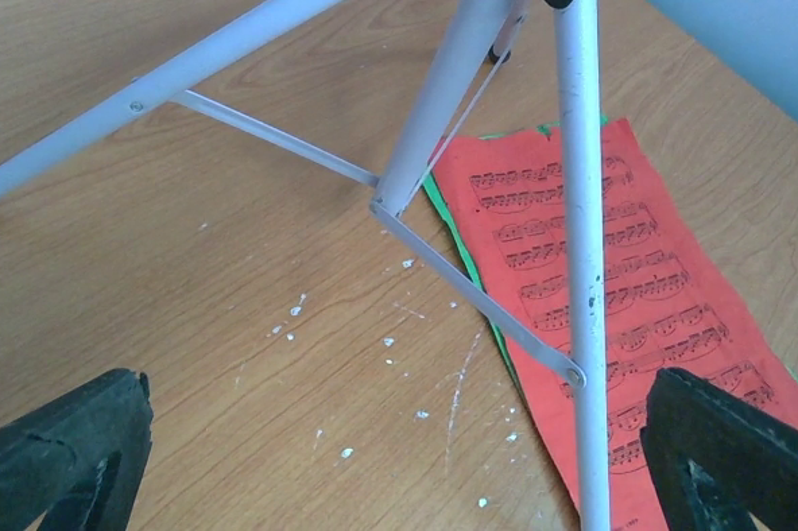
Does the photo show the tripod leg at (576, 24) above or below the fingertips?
The tripod leg at (576, 24) appears above the fingertips in the photo.
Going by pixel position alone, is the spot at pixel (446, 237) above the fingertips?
Yes.
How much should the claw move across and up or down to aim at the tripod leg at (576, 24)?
Just 56 mm right and 55 mm up.
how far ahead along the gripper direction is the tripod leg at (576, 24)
Around 102 mm forward.
